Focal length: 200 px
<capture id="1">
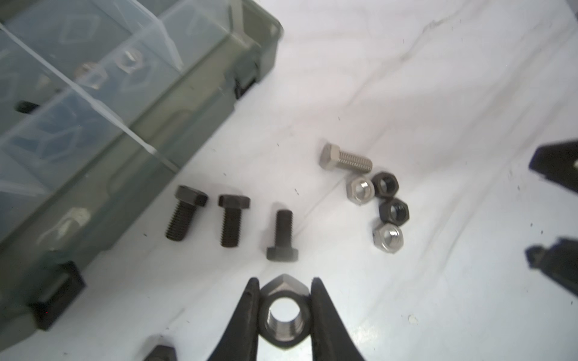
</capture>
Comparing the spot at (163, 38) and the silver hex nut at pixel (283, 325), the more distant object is the spot at (163, 38).
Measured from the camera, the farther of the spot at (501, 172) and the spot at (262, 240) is the spot at (501, 172).
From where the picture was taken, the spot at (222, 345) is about 5.4 cm away.
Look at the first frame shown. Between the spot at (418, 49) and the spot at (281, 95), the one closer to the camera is the spot at (281, 95).
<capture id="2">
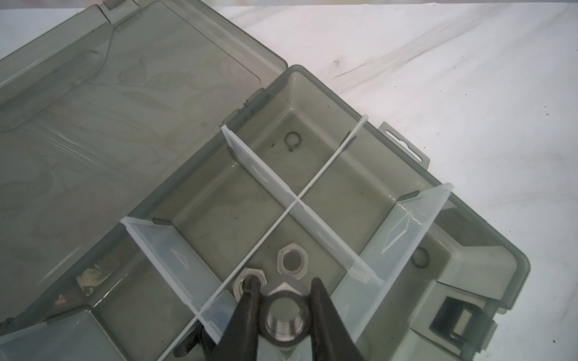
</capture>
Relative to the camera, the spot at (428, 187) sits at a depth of 13.9 cm.
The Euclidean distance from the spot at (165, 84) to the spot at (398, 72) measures 23.7 cm.
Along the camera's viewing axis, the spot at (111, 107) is 18.4 cm out.
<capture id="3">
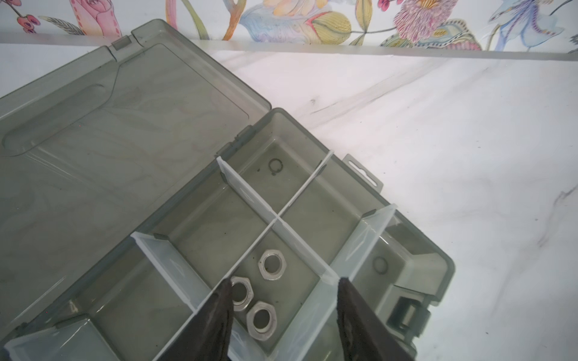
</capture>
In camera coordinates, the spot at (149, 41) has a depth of 25.3 cm.
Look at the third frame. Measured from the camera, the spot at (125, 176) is 19.6 cm away.
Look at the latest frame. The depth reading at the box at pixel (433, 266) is 17.1 cm.
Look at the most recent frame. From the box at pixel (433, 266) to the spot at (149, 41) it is 38.1 cm.
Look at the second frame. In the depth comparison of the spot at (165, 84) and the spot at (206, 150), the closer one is the spot at (206, 150).
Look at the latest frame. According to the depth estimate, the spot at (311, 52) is 30.0 cm from the camera.
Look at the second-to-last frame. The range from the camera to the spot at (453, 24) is 24.0 cm.
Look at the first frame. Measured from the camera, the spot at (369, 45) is 25.6 cm away.
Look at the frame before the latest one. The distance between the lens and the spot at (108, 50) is 19.9 cm.
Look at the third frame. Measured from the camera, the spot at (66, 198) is 18.3 cm away.
